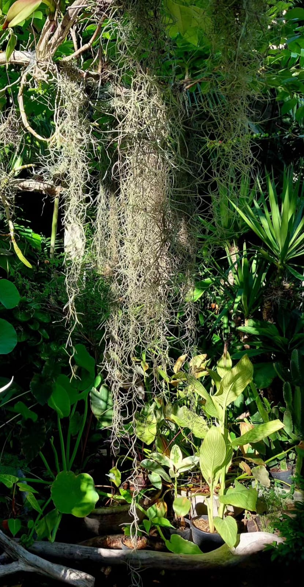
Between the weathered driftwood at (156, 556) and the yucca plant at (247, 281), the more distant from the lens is the yucca plant.
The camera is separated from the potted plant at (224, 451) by 2.7 m.
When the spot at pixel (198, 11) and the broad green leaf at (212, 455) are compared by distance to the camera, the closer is the spot at pixel (198, 11).
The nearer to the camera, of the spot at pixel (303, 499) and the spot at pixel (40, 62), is the spot at pixel (40, 62).
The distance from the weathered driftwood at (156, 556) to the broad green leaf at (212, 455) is 0.5 m.
